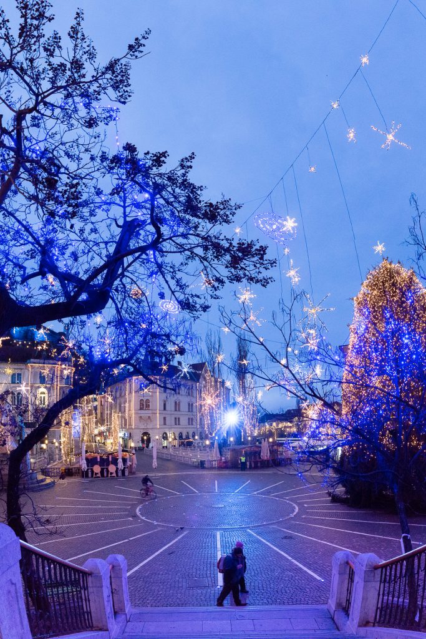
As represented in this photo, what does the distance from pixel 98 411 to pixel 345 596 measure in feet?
196

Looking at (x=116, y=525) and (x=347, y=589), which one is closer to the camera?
(x=347, y=589)

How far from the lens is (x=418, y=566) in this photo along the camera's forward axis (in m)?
5.93

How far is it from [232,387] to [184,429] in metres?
15.0

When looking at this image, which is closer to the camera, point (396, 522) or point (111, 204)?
point (111, 204)

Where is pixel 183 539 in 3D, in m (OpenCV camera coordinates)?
(-1.03, 7.57, 15.65)

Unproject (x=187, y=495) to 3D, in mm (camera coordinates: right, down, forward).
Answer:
(-1404, 9671, 24938)

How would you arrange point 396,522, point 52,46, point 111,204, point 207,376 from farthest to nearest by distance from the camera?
1. point 207,376
2. point 396,522
3. point 111,204
4. point 52,46

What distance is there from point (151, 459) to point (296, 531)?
1312 inches

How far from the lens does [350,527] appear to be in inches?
654

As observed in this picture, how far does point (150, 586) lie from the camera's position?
35.8ft

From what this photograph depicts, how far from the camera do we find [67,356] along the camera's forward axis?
11008mm

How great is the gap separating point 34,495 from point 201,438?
168ft

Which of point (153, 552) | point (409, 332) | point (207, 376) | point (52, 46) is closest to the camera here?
point (52, 46)

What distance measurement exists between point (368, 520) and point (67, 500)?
48.7ft

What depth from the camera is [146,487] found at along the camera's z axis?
2380 cm

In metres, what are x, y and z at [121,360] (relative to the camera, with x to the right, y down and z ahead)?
(-1.52, 0.69, 7.61)

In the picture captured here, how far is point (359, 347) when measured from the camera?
48.7 feet

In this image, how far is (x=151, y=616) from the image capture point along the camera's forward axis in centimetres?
795

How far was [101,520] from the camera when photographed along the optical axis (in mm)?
18703

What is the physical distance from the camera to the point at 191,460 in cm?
4247

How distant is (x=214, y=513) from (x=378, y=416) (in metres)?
14.1
